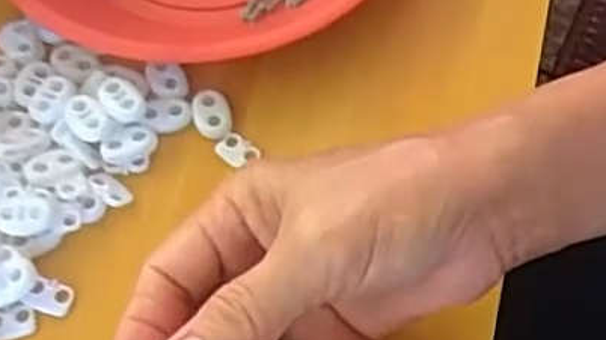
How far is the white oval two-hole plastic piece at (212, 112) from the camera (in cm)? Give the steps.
Endpoints: (212, 90), (212, 141)
True size ~ 2.2 cm
Size in the image = 141 - 90 = 51 px
Focal length ~ 870 px
Distance from the camera = focal length * true size / size in the image = 870 * 2.2 / 51 = 37.5 cm
